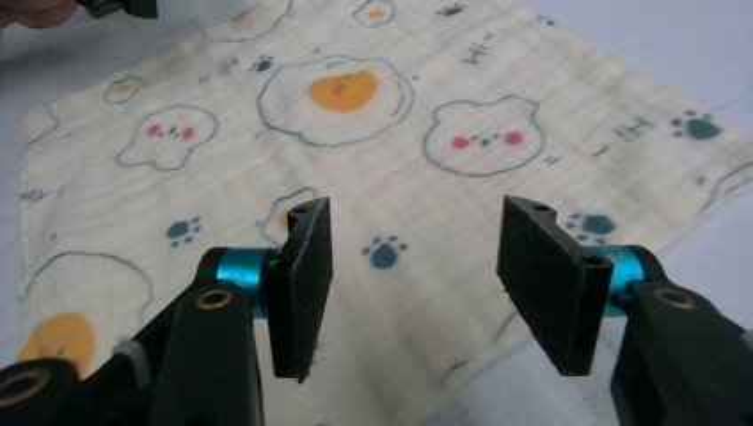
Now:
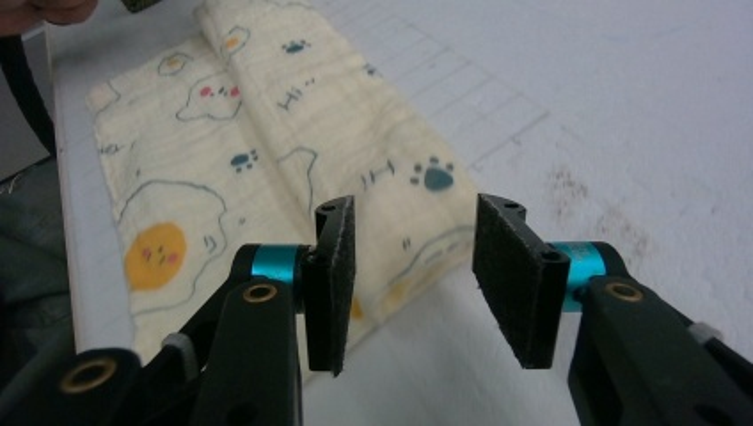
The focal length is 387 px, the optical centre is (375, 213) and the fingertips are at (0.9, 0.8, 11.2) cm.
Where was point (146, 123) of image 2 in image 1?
[81, 164]
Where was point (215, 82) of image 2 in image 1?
[168, 119]
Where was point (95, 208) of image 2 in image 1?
[4, 271]
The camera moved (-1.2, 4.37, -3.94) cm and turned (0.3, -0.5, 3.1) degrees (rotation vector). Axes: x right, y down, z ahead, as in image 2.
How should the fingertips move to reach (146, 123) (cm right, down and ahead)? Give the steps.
Match in image 1: (81, 164)
Lens distortion: small
With the camera's turn undone = (81, 164) rotated by (-0.3, 0.5, -3.1) degrees = (84, 182)
Shift in x = 84 − 146 = -62 px
Pixels from centre = 84 − 375 = -291 px
Depth = (focal length × move right − pixels from centre × move ahead) / shift = (387 × (-1.2) − (-291) × (-3.94)) / (-62) = (-464.4 − 1146.54) / (-62) = -1610.94 / (-62) = 26.0 cm
Right of the camera = (x − centre x) × depth / focal length = (146 − 375) × 26.0 / 387 = -15.4 cm
Down from the camera = (y − centre y) × depth / focal length = (123 − 213) × 26.0 / 387 = -6.0 cm
From the fingertips = (right, down, depth) − fingertips = (-15.4, -6.0, 26.0) − (0.9, 0.8, 11.2) = (-16.3, -6.8, 14.8) cm
Between the fingers? no
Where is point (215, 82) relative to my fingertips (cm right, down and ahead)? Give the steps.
Match in image 1: (168, 119)
Lens distortion: small
With the camera's turn undone = (168, 119) rotated by (-0.3, 0.5, -3.1) degrees = (168, 133)
Shift in y = 133 − 82 = 51 px
Pixels from centre = 133 − 213 = -80 px
Depth = (focal length × move down − pixels from centre × move ahead) / shift = (387 × 4.37 − (-80) × (-3.94)) / 51 = (1691.19 − 315.2) / 51 = 1375.99 / 51 = 27.0 cm
Right of the camera ≈ -11.3 cm
Down from the camera ≈ -9.3 cm
From the fingertips = (right, down, depth) − fingertips = (-11.3, -9.3, 27.0) − (0.9, 0.8, 11.2) = (-12.2, -10.1, 15.8) cm
Between the fingers? no
